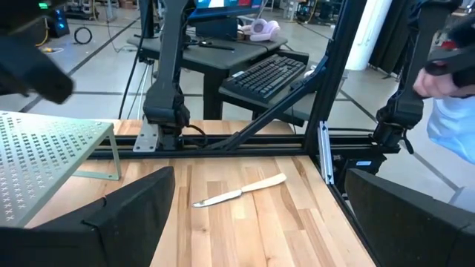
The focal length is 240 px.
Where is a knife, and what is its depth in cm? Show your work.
Location: (272, 181)
Endpoints: (195, 207), (286, 176)
Span in the image = sqrt((286 - 195)^2 + (207 - 176)^2) = 96 px
Real span: about 21.6 cm
Depth = focal length * real span / span in the image = 240 * 21.6 / 96 = 54.0 cm
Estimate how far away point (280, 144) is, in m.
0.663
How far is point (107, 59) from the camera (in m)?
3.324
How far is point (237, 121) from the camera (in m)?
0.751
